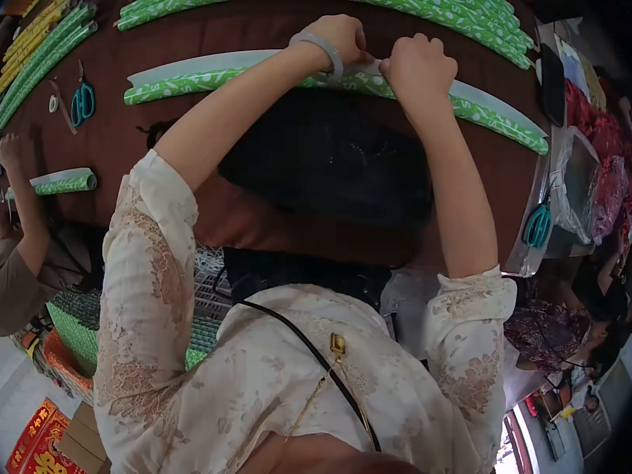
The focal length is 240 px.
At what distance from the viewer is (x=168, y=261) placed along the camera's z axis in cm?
16.8

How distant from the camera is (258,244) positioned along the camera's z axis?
360 millimetres

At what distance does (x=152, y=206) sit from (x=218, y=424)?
174 millimetres

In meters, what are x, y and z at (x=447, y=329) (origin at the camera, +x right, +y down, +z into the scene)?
(0.150, 0.101, 0.227)

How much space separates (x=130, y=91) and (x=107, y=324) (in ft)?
1.123

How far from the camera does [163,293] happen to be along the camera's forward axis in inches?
6.14

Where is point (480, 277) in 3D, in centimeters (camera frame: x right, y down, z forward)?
(19.0, 4.5, 22.8)

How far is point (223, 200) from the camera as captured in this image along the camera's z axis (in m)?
0.328

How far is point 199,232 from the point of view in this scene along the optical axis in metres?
0.362

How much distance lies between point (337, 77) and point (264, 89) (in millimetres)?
80

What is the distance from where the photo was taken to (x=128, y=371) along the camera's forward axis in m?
0.110

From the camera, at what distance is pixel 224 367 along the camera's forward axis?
166mm

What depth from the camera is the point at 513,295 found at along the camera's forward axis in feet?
0.685

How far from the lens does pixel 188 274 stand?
19.3 centimetres

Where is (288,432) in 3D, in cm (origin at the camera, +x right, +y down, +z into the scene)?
(-1.6, 14.7, 13.8)

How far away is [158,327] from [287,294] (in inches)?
8.66

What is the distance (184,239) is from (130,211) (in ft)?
0.180
